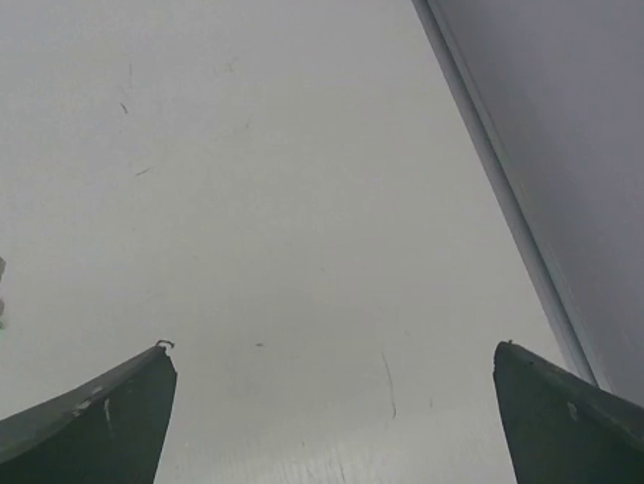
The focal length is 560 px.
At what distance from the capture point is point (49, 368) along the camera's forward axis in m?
0.380

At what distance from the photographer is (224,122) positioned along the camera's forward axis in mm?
490

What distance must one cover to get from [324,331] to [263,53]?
27.3 cm

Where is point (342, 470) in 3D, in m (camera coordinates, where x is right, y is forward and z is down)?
(0.013, 0.361, 0.152)

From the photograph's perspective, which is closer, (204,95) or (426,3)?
(204,95)

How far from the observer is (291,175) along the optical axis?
18.50 inches

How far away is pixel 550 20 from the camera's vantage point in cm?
45.8

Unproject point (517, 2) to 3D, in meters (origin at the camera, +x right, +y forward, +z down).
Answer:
(0.169, 0.495, -0.206)

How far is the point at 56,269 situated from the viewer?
0.415m

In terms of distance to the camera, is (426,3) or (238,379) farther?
(426,3)

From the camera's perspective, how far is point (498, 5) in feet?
1.716

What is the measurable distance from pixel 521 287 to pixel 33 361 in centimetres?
36.2

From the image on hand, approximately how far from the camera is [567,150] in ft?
1.509

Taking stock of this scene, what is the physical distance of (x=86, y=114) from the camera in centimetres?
48.4

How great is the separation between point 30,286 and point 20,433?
362 millimetres

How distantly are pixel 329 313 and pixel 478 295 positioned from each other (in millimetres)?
118

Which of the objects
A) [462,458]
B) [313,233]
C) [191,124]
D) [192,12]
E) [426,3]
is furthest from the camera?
[426,3]

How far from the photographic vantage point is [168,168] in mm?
464

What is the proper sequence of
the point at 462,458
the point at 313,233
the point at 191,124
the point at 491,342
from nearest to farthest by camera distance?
1. the point at 462,458
2. the point at 491,342
3. the point at 313,233
4. the point at 191,124

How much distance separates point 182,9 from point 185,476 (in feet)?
1.380

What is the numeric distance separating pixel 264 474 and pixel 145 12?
0.430 metres

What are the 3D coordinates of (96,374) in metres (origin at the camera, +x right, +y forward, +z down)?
(-0.155, 0.381, 0.091)

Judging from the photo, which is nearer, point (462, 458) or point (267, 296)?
point (462, 458)
